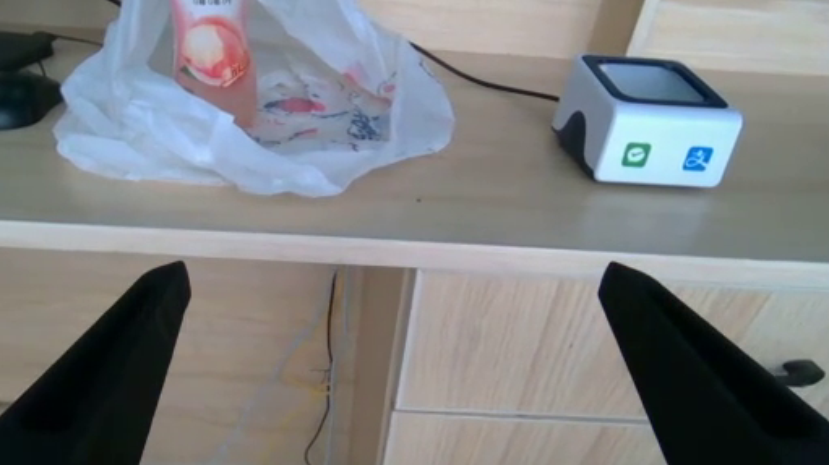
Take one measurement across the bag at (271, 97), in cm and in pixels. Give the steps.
Actual size ≈ 30.3 cm
Opposite edges: (64, 97), (446, 97)
Size in pixels = 446 - 64 = 382 px
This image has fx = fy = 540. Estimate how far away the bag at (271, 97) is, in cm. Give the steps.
Depth = focal length * actual size / size in pixels = 540 * 30.3 / 382 = 42.8 cm
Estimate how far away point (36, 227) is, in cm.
31.7
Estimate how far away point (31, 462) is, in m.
0.072
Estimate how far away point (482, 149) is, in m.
0.447
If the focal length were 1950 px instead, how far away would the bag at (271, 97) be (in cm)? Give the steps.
Depth = focal length * actual size / size in pixels = 1950 * 30.3 / 382 = 154.7 cm
